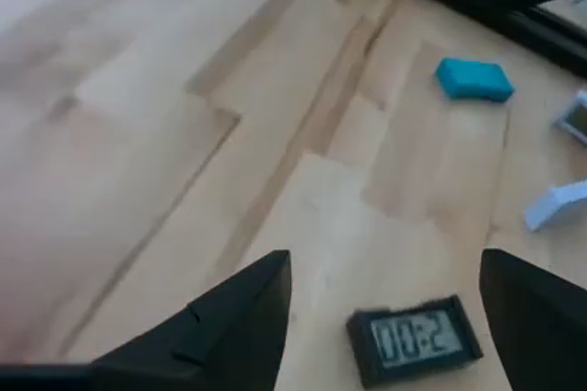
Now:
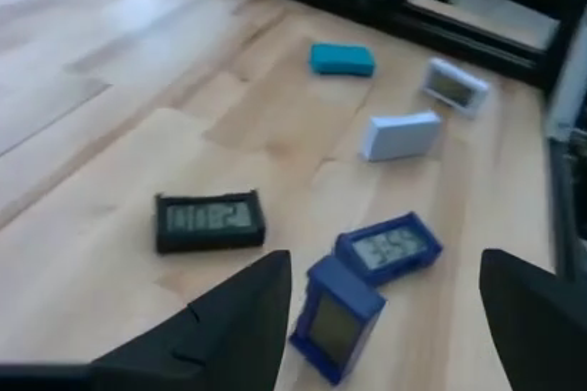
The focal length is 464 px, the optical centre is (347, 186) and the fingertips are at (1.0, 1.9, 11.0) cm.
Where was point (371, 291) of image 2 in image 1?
out of view
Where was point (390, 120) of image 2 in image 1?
[568, 192]
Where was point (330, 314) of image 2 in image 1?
out of view
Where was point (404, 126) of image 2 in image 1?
[582, 199]
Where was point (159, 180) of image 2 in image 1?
[334, 271]
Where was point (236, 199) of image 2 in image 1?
[436, 307]
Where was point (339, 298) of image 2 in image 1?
out of view
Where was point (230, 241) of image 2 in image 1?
[441, 368]
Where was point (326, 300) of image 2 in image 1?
out of view
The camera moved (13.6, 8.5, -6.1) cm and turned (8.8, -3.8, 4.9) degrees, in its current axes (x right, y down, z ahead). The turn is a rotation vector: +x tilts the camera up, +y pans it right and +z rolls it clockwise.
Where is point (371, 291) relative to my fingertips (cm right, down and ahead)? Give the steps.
Same point in image 1: out of view, so can't triangulate
Depth: about 20.6 cm
Right of the camera = (x - centre x) * depth / focal length = (371 - 347) * 20.6 / 464 = 1.1 cm
Down from the camera = (y - centre y) * depth / focal length = (291 - 186) * 20.6 / 464 = 4.7 cm
From the fingertips = (right, down, depth) - fingertips = (1.1, 4.7, 20.6) - (1.0, 1.9, 11.0) = (0.1, 2.8, 9.6) cm
Between the fingers? no
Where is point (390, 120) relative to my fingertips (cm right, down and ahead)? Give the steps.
Same point in image 1: (568, 192)
Lens distortion: small
Without the rotation = (568, 192) rotated by (-8.8, 3.8, -4.9) degrees = (613, 244)
Shift in x = 613 - 390 = 223 px
Pixels from centre = 613 - 347 = 266 px
Depth = (focal length * move right - pixels from centre * move ahead) / shift = (464 * 13.6 - 266 * (-6.1)) / 223 = (6310.4 - (-1622.6)) / 223 = 7933 / 223 = 35.6 cm
Right of the camera = (x - centre x) * depth / focal length = (390 - 347) * 35.6 / 464 = 3.3 cm
Down from the camera = (y - centre y) * depth / focal length = (120 - 186) * 35.6 / 464 = -5.1 cm
From the fingertips = (right, down, depth) - fingertips = (3.3, -5.1, 35.6) - (1.0, 1.9, 11.0) = (2.3, -7.0, 24.6) cm
Between the fingers? no
